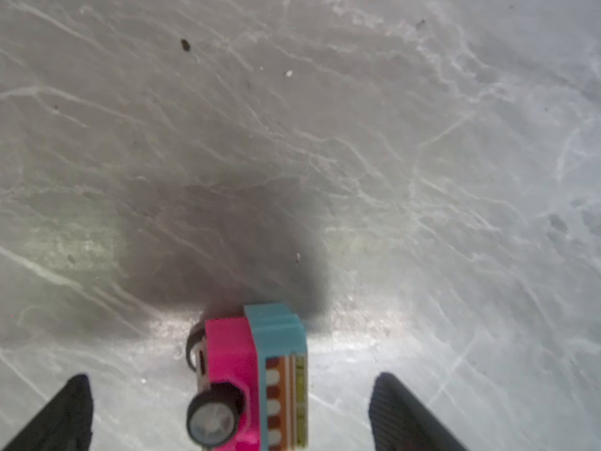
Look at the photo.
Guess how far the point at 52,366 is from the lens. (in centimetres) 11.0 cm
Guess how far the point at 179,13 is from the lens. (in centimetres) 9.2 cm
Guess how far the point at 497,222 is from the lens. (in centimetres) 12.9 cm
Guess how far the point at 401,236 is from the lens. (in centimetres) 12.4 cm
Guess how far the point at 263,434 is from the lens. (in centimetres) 10.4 cm
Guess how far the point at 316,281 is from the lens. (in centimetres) 12.2 cm
